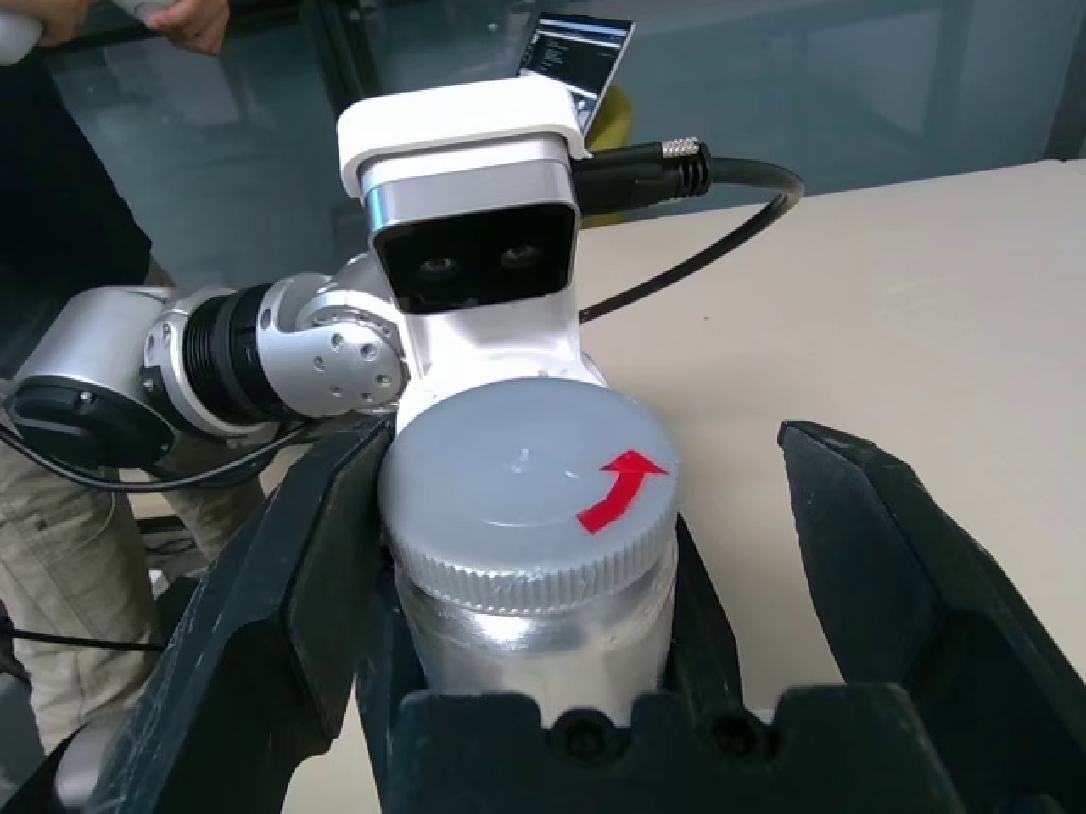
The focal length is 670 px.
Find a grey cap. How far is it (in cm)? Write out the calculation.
Position in the image: (530, 490)
Edges: (381, 502), (676, 489)
Size in the image = √((676 - 381)² + (502 - 489)²) = 295 px
Actual size ≈ 4.9 cm
Distance = focal length · actual size / size in the image = 670 · 4.9 / 295 = 11.1 cm
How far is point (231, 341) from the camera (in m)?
0.262
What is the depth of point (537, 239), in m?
0.159
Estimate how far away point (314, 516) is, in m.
0.091
